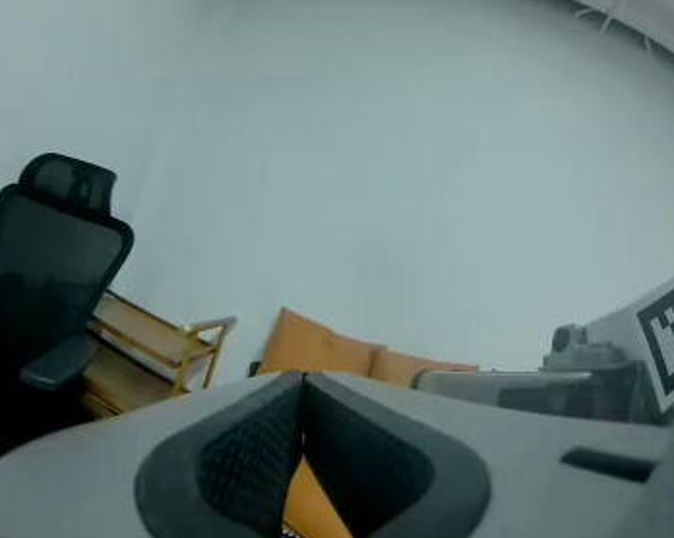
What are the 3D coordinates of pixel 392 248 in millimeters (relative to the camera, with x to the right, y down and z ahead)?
(200, -72, 1060)

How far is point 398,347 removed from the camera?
1044mm

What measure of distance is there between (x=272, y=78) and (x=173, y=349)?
1.163 m

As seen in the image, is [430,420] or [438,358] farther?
[438,358]

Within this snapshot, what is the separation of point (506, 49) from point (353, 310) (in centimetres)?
134.6

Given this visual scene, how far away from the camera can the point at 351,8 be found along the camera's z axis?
43.19 inches

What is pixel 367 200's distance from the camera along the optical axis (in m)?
1.071

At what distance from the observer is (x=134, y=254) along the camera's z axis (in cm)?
111.9

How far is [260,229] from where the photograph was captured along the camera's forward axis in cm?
109.2

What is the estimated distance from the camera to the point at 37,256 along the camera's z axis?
606 mm

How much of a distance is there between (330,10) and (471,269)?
1343 millimetres

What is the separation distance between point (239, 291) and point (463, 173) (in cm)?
97.0

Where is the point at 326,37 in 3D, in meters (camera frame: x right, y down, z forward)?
(-0.020, -1.054, 1.101)

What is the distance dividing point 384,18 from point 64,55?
1346 mm

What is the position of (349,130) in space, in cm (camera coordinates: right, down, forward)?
(6.0, -54.5, 108.3)

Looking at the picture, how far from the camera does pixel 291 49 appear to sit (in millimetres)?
1109

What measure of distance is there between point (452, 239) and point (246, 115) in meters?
0.977

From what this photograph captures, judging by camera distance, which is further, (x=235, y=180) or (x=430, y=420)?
(x=235, y=180)

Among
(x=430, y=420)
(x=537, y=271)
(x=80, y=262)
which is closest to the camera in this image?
(x=430, y=420)

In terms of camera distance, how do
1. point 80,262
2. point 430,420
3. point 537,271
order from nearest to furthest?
point 430,420 < point 80,262 < point 537,271

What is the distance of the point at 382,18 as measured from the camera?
3.566 feet

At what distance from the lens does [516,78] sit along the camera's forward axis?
1043 millimetres
